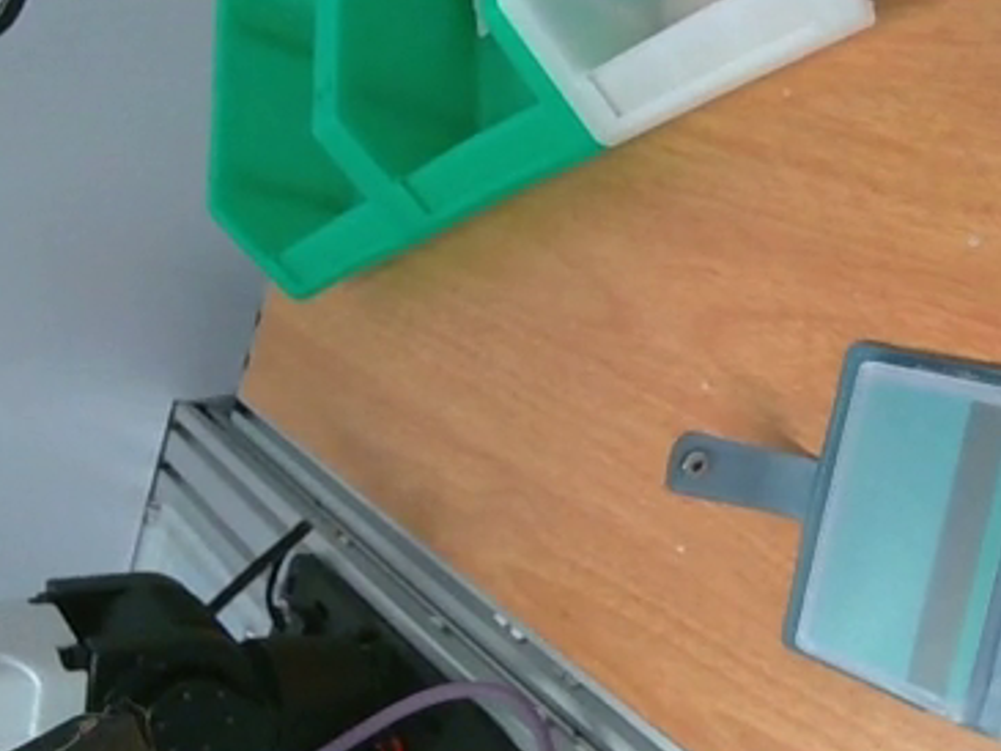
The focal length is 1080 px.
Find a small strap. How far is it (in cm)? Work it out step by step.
Location: (714, 467)
Edges: (669, 458), (814, 491)
Span in the image = sqrt((814 - 669)^2 + (491 - 458)^2) = 149 px
Physical span ≈ 5.0 cm
Distance from the camera = focal length * physical span / span in the image = 1080 * 5.0 / 149 = 36.2 cm
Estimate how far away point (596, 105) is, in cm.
40.0
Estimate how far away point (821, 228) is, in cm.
37.4
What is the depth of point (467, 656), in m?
0.48
